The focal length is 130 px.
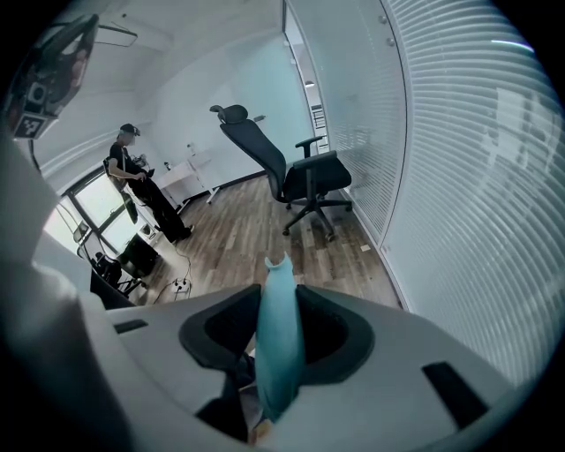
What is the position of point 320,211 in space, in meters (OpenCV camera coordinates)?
(0.316, -0.092, 1.078)

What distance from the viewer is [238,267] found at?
3.576 feet

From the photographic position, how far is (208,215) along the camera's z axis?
2.004 m

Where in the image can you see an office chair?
(300, 181)

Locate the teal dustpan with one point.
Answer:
(277,345)

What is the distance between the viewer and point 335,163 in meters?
0.959

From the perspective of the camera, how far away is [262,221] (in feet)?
4.882

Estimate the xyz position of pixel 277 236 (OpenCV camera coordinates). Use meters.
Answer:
(-0.051, 0.130, 1.241)

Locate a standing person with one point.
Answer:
[142,185]

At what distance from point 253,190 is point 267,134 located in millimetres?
1040

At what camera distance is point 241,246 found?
1270 millimetres

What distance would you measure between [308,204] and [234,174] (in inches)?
82.57

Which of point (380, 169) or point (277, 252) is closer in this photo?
point (380, 169)

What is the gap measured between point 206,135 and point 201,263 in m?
2.309

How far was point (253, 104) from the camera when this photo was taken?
174.5 centimetres

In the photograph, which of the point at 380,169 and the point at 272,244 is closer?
the point at 380,169

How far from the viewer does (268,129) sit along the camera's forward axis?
203.4cm

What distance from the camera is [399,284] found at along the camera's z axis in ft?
1.854

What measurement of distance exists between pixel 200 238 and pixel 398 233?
1980 millimetres

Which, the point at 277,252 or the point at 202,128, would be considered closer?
the point at 277,252
